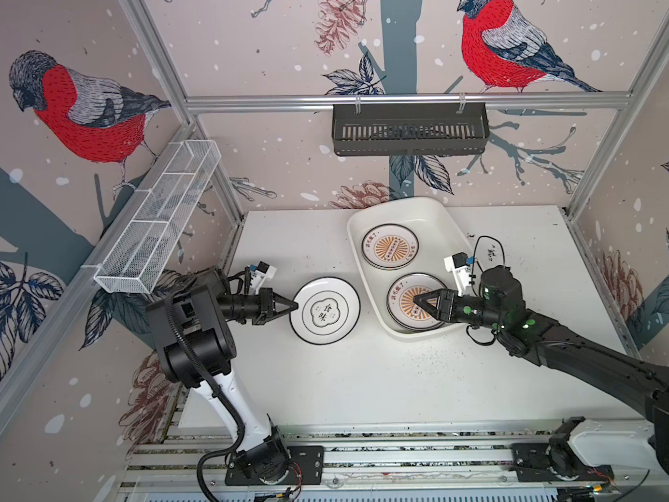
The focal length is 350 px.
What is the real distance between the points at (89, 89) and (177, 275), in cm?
47.1
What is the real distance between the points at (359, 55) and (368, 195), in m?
0.460
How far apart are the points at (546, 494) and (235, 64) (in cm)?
121.4
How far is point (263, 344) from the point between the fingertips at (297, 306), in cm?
12.4
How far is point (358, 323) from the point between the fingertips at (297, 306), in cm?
16.6
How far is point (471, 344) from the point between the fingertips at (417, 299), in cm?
25.6
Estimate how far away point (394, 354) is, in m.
0.911
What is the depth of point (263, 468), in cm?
68.5
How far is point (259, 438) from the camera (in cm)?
63.6
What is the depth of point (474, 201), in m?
1.251
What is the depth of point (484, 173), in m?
1.170
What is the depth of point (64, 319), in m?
0.580
